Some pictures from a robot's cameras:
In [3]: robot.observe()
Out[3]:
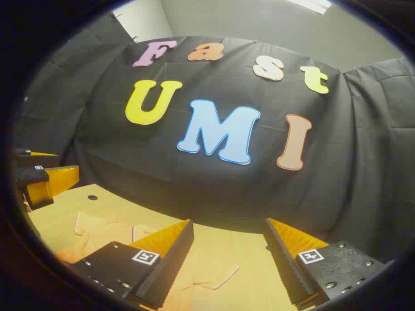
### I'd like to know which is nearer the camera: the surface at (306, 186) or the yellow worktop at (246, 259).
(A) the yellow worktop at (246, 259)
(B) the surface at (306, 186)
(A)

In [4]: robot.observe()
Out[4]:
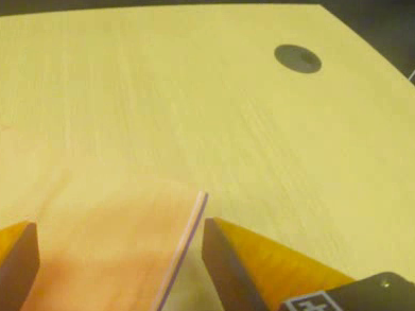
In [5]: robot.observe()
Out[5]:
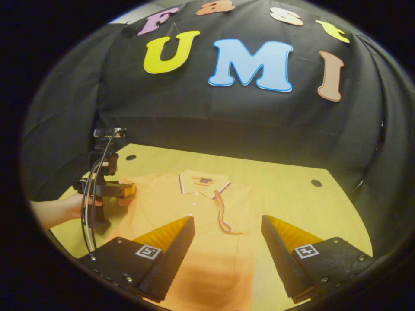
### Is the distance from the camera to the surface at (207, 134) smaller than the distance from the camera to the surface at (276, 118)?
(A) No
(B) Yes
(A)

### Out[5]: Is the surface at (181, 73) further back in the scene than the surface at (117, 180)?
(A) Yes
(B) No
(A)

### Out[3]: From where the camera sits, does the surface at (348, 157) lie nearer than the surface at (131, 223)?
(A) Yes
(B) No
(B)

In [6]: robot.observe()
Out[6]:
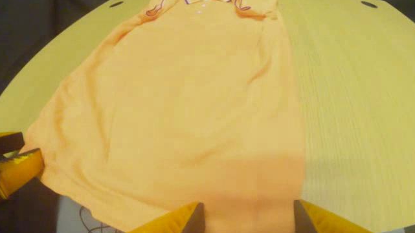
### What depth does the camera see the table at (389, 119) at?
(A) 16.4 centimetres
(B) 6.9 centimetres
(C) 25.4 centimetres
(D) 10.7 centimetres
(A)

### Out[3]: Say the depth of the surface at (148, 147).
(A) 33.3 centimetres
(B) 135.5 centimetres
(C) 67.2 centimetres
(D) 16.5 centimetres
(C)

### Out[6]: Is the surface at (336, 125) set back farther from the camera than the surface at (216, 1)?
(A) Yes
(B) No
(B)

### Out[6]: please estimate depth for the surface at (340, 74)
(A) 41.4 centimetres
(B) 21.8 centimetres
(B)

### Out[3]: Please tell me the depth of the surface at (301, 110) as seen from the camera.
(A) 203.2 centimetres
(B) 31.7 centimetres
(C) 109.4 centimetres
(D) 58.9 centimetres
(D)

